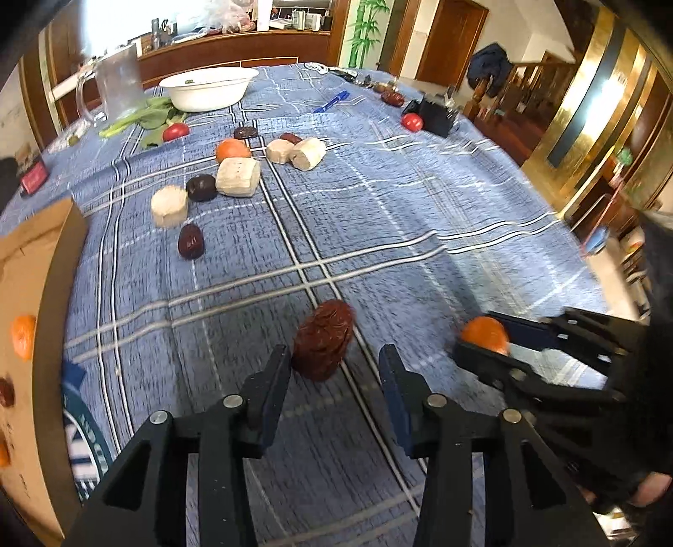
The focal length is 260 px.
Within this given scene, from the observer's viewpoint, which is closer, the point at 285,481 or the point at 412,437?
the point at 412,437

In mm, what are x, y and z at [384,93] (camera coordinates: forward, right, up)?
(361, 86, 337)

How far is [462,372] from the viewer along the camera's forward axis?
14.5cm

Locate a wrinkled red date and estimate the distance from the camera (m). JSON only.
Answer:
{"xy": [322, 338], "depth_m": 0.120}

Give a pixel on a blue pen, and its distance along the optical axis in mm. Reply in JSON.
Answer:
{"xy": [332, 102], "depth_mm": 323}

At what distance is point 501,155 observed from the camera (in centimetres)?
30.8

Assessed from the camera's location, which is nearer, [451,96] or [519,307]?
[519,307]

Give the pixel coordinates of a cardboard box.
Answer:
(37, 269)

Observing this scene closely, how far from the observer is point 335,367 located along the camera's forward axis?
0.409 feet

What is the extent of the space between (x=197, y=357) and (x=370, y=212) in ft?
0.553

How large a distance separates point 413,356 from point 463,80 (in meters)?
5.442

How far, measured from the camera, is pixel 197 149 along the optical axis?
0.725ft

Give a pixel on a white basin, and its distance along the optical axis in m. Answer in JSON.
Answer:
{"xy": [208, 88], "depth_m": 0.234}

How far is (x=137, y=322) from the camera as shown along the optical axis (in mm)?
130

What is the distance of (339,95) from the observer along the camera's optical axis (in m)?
0.343

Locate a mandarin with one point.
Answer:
(22, 337)

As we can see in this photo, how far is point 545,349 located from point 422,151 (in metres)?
0.255

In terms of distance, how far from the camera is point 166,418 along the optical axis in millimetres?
60

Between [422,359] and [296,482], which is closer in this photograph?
[296,482]

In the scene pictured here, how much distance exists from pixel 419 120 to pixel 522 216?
0.617 ft

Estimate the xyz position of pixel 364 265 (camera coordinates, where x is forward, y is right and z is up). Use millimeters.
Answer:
(178, 20, 12)

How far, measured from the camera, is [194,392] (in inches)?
4.66

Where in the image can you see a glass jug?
(116, 82)
